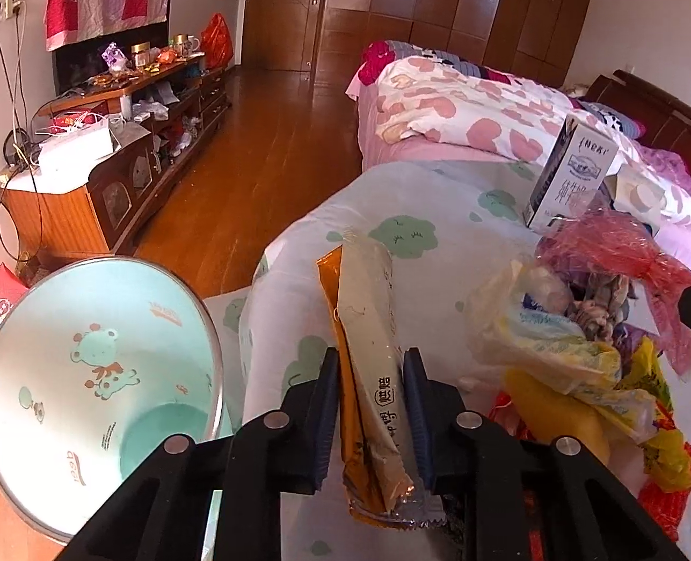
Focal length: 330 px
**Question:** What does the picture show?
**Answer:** A black gripper is over an empty-looking wrapper on a cloth-covered surface, with a round bin, a pile of bags and wrappers, and a bed in a room with a wooden floor.

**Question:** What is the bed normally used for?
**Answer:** Sleeping or resting

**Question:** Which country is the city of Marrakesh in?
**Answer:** Marrakesh is in Morocco.

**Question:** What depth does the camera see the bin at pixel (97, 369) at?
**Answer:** approximately 10.8 inches

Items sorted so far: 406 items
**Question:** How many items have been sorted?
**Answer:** 406 items

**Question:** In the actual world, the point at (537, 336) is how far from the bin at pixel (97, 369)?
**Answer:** approximately 15.3 inches

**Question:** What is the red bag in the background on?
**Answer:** The wooden cabinet

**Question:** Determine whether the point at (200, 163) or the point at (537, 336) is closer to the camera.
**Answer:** the point at (537, 336)

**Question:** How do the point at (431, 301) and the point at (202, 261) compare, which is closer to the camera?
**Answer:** the point at (431, 301)

